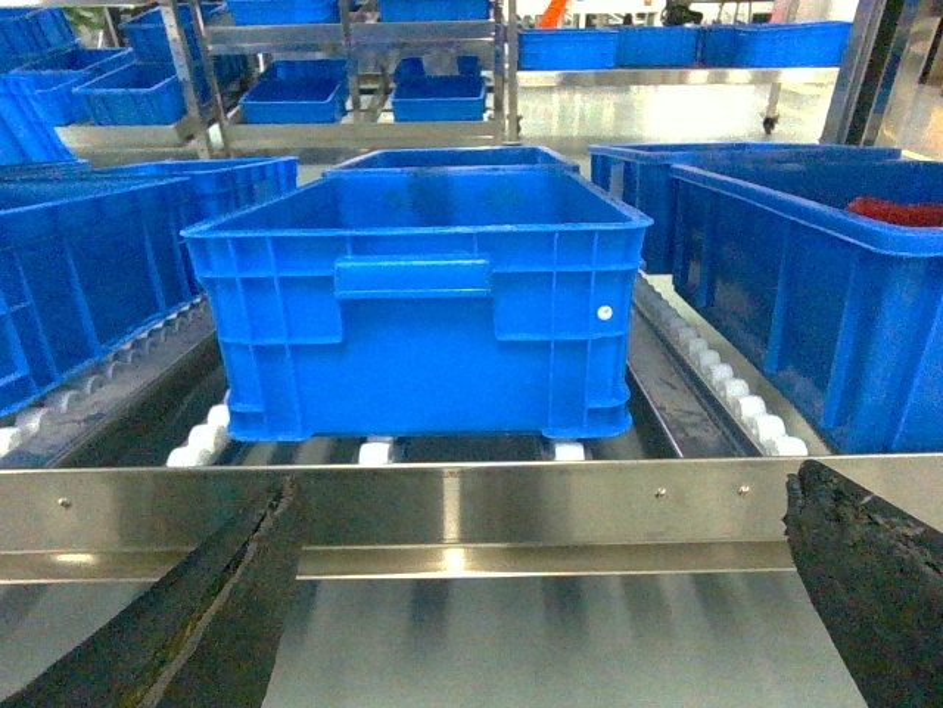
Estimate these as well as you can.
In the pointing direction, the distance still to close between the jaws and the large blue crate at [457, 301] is two hundred ninety-six millimetres.
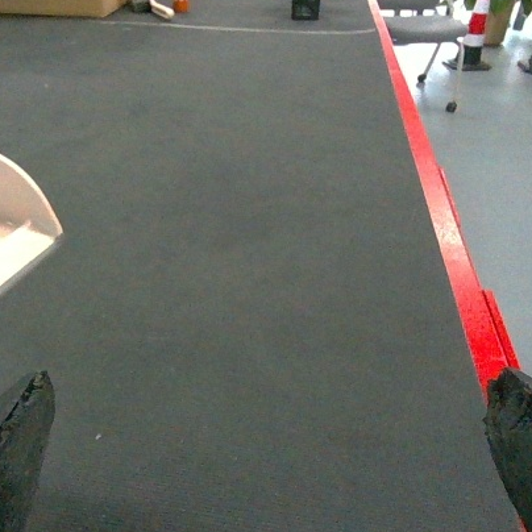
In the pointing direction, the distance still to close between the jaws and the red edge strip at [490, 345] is two hundred ninety-four millimetres.
